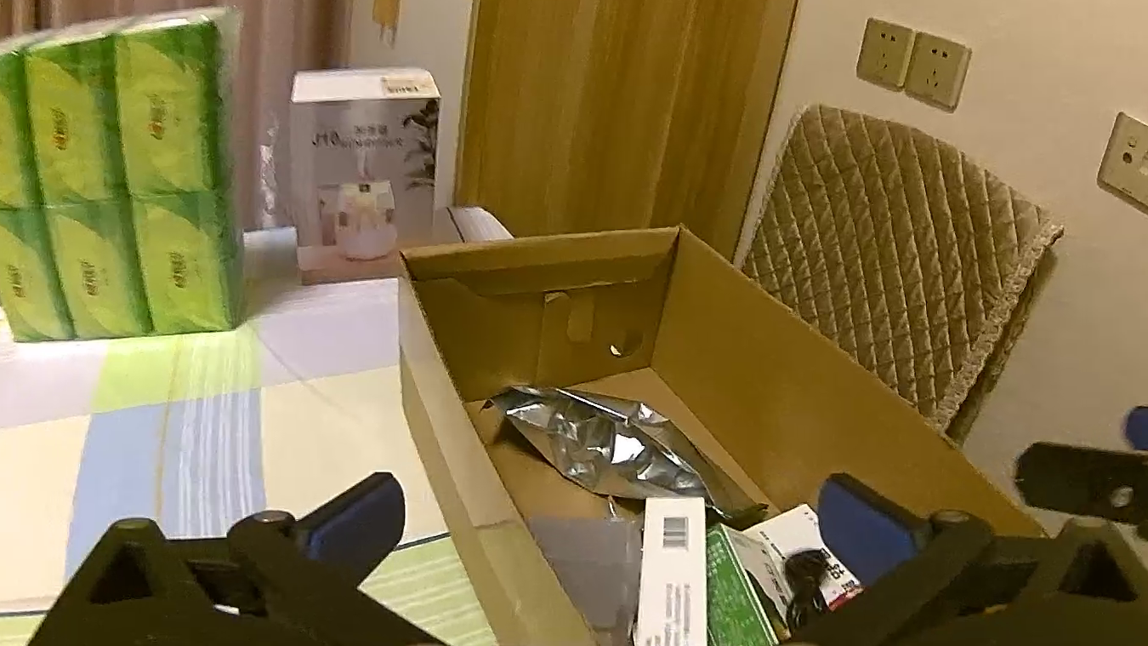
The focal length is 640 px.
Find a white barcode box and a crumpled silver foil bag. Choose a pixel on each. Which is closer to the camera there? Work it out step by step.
White barcode box: pixel (673, 575), depth: about 23.8 cm
Crumpled silver foil bag: pixel (609, 439), depth: about 38.3 cm
Comparison: 23.8 < 38.3
Closer to the camera: white barcode box
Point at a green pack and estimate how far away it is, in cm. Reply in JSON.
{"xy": [736, 592], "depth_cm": 26.9}
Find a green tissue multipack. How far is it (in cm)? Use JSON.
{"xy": [107, 175], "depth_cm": 35.8}
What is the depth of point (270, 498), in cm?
34.5
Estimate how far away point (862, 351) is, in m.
0.788
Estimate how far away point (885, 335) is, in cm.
75.7
